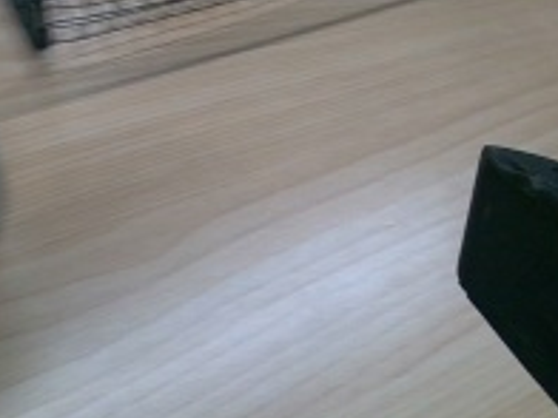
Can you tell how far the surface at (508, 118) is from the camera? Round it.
28 cm
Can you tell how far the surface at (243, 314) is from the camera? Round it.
21 cm
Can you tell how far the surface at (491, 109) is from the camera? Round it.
29 cm
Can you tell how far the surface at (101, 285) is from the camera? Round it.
20 cm
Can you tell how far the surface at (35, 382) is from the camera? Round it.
18 cm
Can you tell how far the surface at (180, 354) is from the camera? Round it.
20 cm
